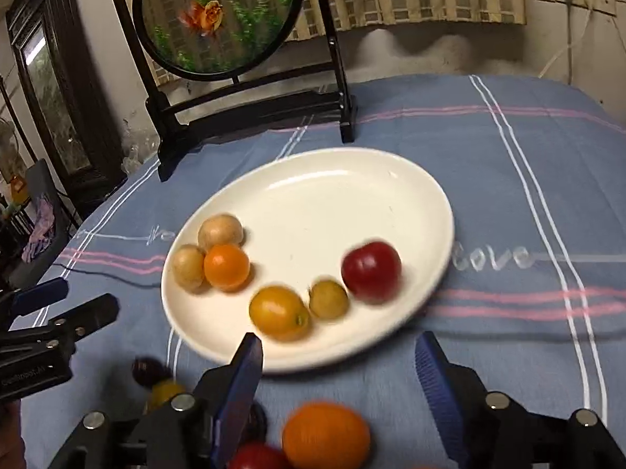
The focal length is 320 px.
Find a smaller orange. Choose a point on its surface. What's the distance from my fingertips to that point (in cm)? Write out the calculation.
Where the fingertips would meet: at (343, 346), depth ≈ 12.9 cm
Smaller orange: at (227, 266), depth ≈ 25.3 cm
Forward = object depth - fingertip depth = 25.3 - 12.9 = 12.4 cm
Right of the fingertips ≈ -9.4 cm
Down from the fingertips ≈ -2.9 cm
Straight-line distance = sqrt(forward^2 + right^2 + down^2) = sqrt(12.4^2 + (-9.4)^2 + (-2.9)^2) = 15.8 cm
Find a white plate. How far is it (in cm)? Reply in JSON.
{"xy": [305, 209], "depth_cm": 32.2}
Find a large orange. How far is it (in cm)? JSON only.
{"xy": [325, 436], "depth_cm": 13.8}
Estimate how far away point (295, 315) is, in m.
0.201
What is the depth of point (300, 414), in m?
0.150
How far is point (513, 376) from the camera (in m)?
0.168
